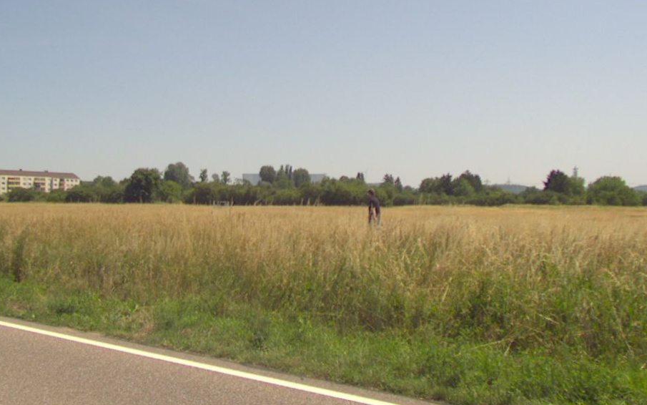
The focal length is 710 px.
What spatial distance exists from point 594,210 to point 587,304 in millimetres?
3940

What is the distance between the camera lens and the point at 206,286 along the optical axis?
30.8 ft

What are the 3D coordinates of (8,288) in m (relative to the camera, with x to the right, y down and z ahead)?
(-4.70, 1.26, 10.21)

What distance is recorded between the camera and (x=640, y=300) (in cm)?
654

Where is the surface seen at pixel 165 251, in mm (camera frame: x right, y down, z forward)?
(-2693, 817, 11920)

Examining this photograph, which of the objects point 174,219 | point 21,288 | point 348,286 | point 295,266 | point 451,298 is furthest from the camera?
point 174,219

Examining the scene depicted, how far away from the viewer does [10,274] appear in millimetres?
11291

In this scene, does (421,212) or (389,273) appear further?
(421,212)

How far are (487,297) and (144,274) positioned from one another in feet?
16.2

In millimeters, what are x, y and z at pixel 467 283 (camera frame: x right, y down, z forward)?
(1426, 788, 7437)

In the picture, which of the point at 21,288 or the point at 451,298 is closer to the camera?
the point at 451,298

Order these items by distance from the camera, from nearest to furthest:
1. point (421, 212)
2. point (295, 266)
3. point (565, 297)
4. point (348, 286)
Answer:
point (565, 297) < point (348, 286) < point (295, 266) < point (421, 212)

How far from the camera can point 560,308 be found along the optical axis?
6.69m

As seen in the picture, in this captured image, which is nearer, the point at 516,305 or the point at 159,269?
the point at 516,305

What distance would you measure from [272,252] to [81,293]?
2739mm

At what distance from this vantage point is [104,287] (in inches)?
387

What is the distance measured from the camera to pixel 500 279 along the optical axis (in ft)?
26.9

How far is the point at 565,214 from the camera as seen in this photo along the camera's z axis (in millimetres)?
10997

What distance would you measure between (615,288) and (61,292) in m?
7.13

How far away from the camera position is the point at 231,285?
897 cm

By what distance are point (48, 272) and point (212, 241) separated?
272 cm

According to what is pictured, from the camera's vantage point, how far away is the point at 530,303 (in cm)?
701

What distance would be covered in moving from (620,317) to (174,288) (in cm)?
516
